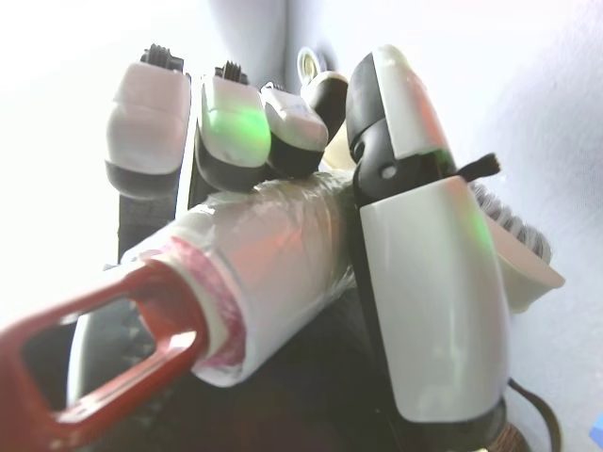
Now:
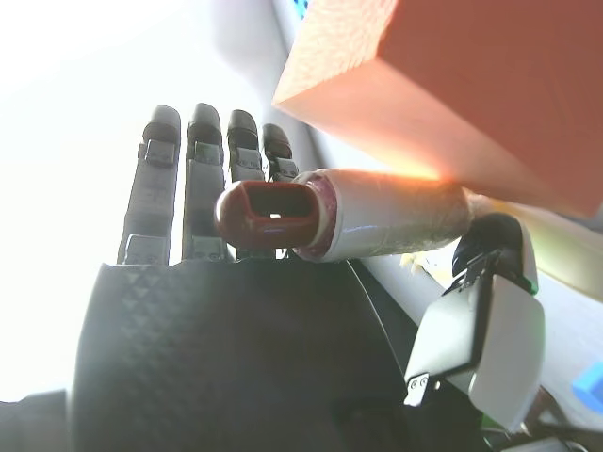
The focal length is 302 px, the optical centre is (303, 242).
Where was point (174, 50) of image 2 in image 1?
out of view
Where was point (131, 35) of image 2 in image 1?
out of view
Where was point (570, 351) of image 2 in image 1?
[573, 393]
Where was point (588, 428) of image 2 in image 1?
out of view
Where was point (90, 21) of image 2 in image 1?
out of view
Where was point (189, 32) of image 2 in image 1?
out of view
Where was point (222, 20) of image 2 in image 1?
out of view
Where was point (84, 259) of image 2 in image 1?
out of view
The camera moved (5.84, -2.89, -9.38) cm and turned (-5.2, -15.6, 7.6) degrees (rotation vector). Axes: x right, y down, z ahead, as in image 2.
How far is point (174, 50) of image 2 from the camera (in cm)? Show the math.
Match in image 1: out of view, so can't triangulate
Depth by eye ≈ 44.3 cm
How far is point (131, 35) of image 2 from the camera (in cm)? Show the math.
Match in image 1: out of view, so can't triangulate
Depth by eye ≈ 41.2 cm
